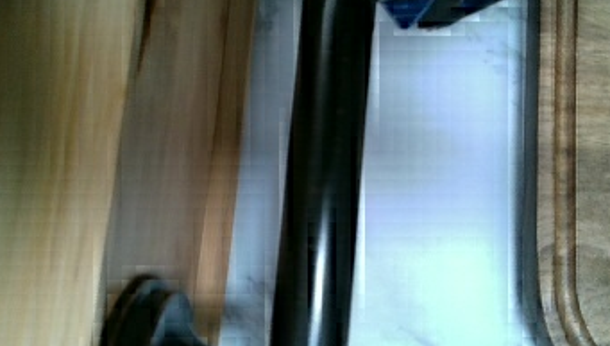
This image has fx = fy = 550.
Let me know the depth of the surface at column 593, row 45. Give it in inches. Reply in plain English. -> The surface at column 593, row 45 is at a depth of 9.1in.
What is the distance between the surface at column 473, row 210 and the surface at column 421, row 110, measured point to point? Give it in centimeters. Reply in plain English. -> The real-world distance between the surface at column 473, row 210 and the surface at column 421, row 110 is approximately 4.9cm.
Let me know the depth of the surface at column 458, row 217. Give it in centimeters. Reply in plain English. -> The surface at column 458, row 217 sits 23.7cm from the camera.
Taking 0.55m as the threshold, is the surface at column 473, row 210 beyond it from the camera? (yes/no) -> no
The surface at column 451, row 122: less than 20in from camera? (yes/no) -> yes
